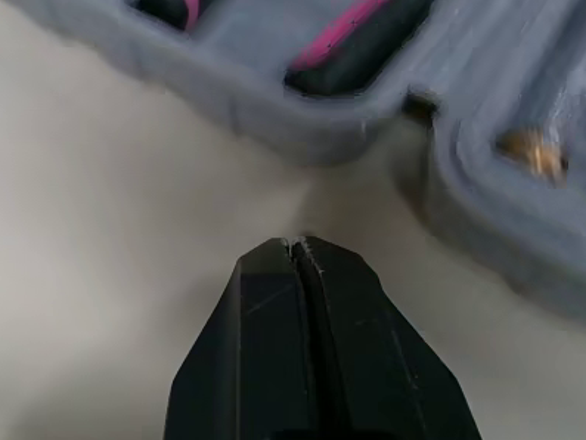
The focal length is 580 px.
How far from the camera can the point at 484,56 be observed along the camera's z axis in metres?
0.116

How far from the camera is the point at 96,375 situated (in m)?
0.100

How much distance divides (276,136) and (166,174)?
0.024 metres

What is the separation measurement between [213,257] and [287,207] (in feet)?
0.058

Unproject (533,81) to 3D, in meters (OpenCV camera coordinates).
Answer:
(0.047, -0.027, 0.119)

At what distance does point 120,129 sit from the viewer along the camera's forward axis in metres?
0.122

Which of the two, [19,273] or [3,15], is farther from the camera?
[3,15]

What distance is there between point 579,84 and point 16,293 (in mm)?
118

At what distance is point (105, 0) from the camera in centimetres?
12.1

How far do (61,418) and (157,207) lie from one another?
4.3 cm

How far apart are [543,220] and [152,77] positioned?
8.3 cm

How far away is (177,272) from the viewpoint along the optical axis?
109 millimetres

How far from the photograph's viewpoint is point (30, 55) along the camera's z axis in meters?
0.130

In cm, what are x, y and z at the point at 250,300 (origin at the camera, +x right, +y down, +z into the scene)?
(-0.5, 1.0, 7.1)

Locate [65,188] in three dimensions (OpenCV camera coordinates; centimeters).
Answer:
(-4.7, -0.7, 11.5)

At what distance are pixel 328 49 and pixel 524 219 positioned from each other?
0.158ft

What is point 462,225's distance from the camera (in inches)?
4.21

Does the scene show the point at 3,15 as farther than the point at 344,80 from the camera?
Yes

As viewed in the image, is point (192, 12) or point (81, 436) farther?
point (192, 12)

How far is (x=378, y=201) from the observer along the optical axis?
118 millimetres

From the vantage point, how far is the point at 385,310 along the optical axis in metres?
0.073
